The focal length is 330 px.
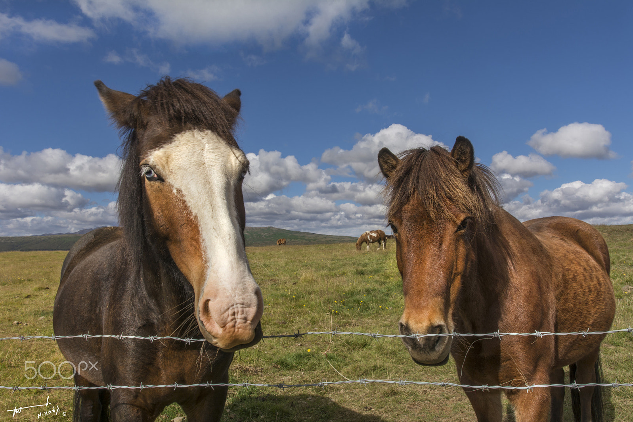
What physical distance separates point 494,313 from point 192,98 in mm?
2615

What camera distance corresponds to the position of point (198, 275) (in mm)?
1572

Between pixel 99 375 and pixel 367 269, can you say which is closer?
pixel 99 375

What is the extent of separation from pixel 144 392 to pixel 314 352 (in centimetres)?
402

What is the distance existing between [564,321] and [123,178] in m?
3.69

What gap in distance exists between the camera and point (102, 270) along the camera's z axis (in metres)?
2.80

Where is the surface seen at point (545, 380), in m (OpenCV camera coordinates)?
(1.70, 1.25, 2.43)

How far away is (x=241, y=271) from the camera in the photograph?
1459 millimetres

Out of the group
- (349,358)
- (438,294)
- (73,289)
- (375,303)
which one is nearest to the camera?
(438,294)

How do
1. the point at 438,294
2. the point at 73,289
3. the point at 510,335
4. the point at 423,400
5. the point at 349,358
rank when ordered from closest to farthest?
the point at 438,294 → the point at 510,335 → the point at 73,289 → the point at 423,400 → the point at 349,358

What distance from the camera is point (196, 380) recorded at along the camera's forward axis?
2.21 m

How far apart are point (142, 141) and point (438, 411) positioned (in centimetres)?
450

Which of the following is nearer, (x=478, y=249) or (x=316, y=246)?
(x=478, y=249)

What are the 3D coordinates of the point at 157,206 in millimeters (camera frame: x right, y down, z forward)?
(-880, -23, 1820)

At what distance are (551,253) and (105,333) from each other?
388 cm

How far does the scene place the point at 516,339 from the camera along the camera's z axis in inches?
93.0

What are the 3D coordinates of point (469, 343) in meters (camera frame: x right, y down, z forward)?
(1.15, 1.00, 2.47)

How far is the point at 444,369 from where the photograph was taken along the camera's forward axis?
207 inches

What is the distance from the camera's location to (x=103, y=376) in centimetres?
226

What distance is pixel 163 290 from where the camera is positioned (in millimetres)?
2112

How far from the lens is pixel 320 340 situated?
20.7 ft

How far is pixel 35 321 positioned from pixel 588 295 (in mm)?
11199
